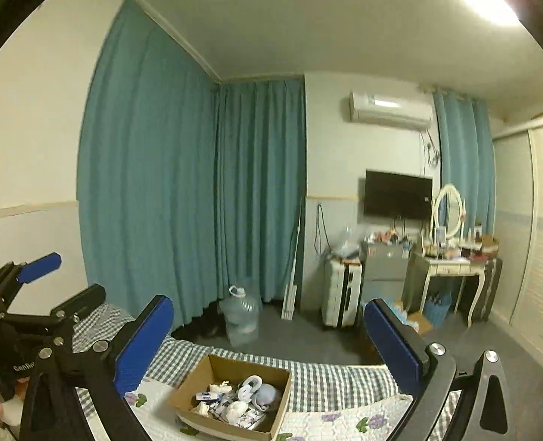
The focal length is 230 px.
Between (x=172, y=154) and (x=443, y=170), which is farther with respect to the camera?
(x=443, y=170)

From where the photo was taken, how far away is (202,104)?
181.6 centimetres

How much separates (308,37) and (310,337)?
2431 mm

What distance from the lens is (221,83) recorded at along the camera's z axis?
212.7 cm

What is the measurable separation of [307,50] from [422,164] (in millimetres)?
1486

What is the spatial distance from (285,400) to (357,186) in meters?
1.905

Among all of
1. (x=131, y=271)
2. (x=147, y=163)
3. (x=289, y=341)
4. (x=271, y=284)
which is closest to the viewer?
(x=131, y=271)

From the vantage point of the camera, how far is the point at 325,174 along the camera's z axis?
2.044 metres

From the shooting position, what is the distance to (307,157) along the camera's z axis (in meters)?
2.072

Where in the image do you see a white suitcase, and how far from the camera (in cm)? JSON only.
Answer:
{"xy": [340, 297], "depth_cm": 170.1}

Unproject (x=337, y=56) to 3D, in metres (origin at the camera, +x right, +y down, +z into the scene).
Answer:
(0.588, -1.474, 1.605)

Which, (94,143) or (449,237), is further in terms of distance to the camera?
(449,237)

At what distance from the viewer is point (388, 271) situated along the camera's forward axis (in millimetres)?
1636

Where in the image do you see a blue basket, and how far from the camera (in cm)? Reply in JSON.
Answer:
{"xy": [436, 304], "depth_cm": 156.0}

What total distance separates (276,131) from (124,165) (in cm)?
149.4

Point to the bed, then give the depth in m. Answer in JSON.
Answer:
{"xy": [329, 382], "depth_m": 0.487}

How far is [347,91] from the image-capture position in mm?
1923

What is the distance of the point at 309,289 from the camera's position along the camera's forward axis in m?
2.144

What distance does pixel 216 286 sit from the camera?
2.230 m

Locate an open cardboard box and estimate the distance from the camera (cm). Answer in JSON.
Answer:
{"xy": [191, 385], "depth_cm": 39.4}

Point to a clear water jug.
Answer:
(241, 319)

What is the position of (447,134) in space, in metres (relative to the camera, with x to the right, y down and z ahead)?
(1.741, -0.881, 1.674)
